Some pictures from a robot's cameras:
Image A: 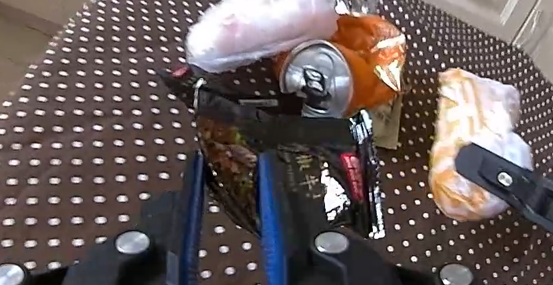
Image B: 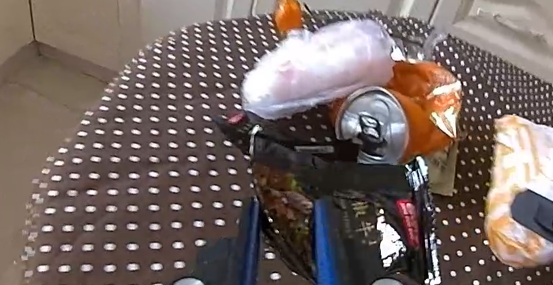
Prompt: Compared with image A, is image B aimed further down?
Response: no

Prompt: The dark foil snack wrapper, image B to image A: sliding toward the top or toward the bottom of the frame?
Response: toward the top

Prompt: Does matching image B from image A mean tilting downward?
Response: no

